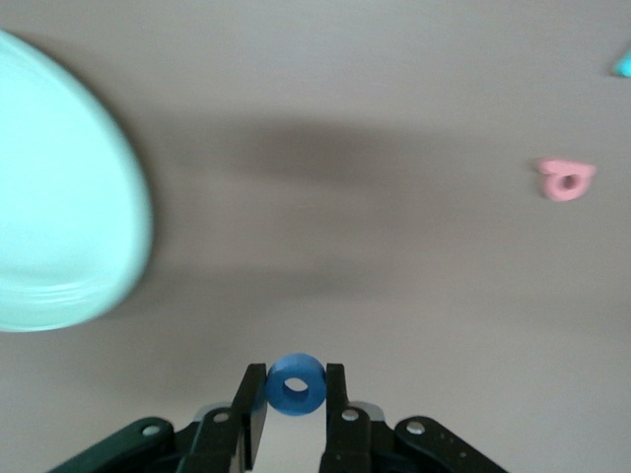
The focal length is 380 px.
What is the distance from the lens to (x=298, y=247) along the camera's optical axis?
0.268 metres

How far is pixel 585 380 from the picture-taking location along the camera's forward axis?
32.2 cm

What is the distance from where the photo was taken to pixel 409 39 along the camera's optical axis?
0.212 metres

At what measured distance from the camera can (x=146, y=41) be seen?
213mm

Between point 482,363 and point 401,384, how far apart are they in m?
0.069

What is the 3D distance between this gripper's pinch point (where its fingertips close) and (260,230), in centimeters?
12.3

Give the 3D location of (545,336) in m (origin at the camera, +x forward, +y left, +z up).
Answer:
(0.302, -0.181, -0.076)

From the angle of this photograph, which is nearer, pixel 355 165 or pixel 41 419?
pixel 355 165

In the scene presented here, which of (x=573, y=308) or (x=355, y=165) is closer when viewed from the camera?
(x=355, y=165)

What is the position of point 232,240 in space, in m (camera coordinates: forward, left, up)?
(0.266, 0.060, 0.000)

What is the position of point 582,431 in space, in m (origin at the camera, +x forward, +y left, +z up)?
(0.349, -0.242, -0.175)

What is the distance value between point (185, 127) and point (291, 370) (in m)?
0.162

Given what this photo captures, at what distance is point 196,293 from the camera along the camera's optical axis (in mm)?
284

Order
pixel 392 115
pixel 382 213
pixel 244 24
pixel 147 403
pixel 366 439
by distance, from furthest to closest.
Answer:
pixel 147 403
pixel 382 213
pixel 392 115
pixel 244 24
pixel 366 439

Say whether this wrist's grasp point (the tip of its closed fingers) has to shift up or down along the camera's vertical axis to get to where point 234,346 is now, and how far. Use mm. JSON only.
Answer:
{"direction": "down", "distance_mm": 22}

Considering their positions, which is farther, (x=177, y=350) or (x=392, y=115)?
(x=177, y=350)

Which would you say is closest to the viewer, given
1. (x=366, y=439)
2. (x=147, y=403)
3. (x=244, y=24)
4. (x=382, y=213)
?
(x=366, y=439)

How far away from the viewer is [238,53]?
0.706 ft

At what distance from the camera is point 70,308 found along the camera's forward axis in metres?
0.266

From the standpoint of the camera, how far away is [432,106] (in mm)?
227

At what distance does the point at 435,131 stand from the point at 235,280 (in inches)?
6.68

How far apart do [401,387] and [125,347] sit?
231 millimetres

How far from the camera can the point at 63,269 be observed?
26.7 centimetres

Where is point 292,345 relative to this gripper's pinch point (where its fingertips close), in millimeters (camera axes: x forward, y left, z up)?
(141, 11, -21)

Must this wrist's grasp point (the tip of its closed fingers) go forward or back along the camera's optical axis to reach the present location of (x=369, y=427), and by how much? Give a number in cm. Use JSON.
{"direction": "back", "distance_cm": 5.2}

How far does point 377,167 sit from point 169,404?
10.65 inches

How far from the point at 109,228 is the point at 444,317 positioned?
247 mm
